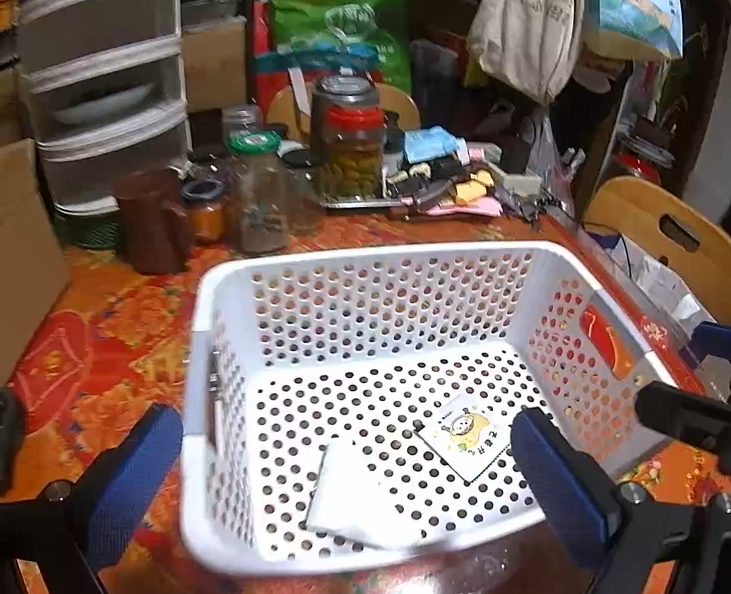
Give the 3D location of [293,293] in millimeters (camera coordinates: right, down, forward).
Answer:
(-54, -3, 289)

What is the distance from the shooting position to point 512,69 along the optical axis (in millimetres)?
679

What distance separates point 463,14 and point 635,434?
131.4 centimetres

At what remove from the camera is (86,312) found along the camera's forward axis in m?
0.373

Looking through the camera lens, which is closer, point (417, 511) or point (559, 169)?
point (417, 511)

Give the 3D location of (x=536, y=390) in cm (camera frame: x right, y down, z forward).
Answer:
(16.5, 8.9, 34.1)

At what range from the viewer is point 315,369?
0.338 meters

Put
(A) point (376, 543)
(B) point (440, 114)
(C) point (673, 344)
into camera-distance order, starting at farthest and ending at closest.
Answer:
(B) point (440, 114) → (C) point (673, 344) → (A) point (376, 543)

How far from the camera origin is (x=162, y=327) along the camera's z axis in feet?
1.214

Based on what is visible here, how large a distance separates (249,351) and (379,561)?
0.211 meters

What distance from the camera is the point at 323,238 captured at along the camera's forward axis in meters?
0.518

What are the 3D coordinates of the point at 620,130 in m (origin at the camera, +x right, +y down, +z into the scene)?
(1.475, -0.942, 1.730)

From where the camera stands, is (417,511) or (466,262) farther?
(466,262)

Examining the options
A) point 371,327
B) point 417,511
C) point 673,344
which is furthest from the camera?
point 673,344

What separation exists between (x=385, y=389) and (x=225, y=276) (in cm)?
16.4

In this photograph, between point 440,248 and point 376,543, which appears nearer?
point 376,543

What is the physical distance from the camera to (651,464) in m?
0.285

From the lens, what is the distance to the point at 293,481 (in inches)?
10.22

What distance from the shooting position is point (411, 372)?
0.350 meters

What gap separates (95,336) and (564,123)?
3.554 feet

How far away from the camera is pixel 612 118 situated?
169.3 centimetres

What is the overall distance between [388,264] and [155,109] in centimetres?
39.0

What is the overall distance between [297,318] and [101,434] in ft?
0.682
